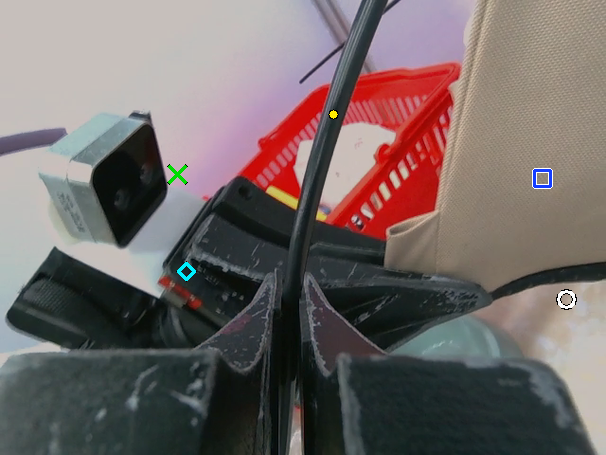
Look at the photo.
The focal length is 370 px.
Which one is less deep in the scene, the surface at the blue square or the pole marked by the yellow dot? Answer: the pole marked by the yellow dot
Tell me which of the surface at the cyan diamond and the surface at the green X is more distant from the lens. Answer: the surface at the green X
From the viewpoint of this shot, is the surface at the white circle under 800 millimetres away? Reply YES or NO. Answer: YES
